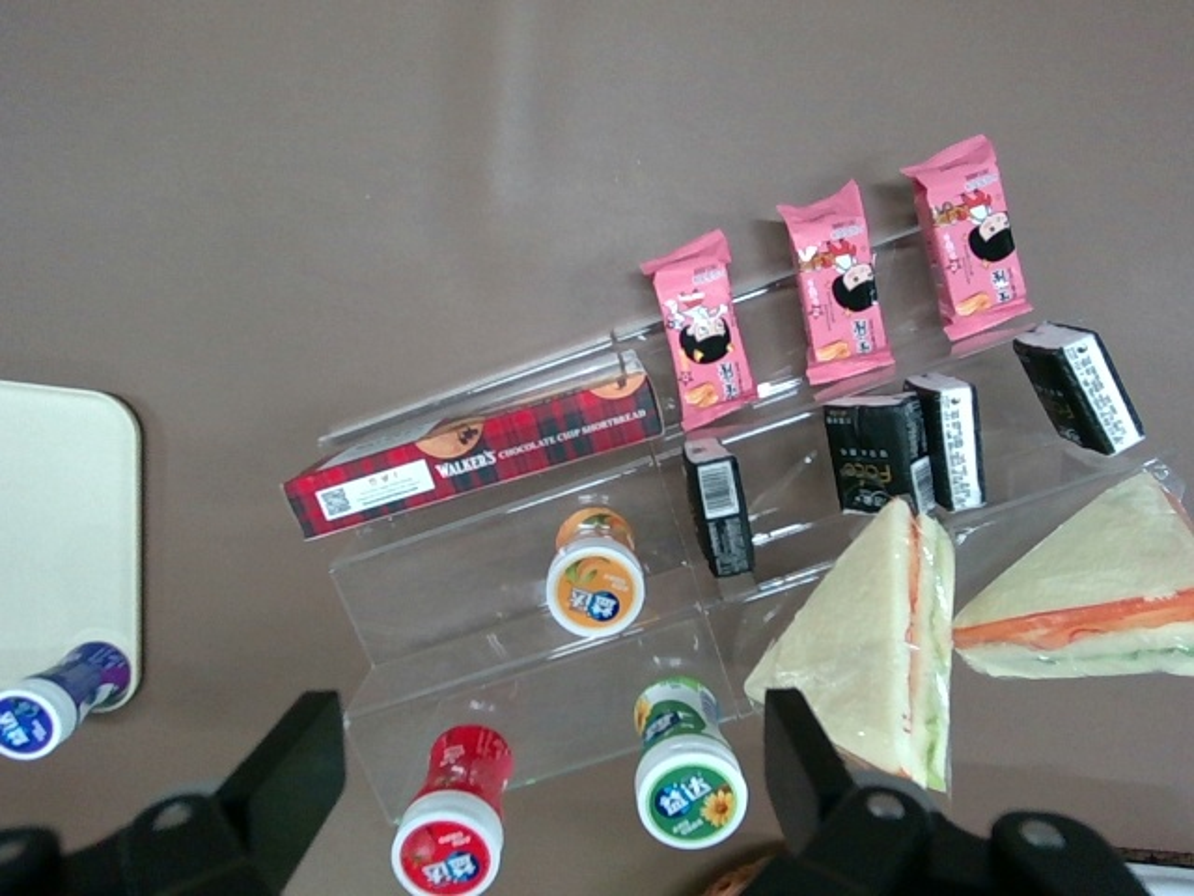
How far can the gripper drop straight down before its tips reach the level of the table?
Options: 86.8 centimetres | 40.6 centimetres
40.6 centimetres
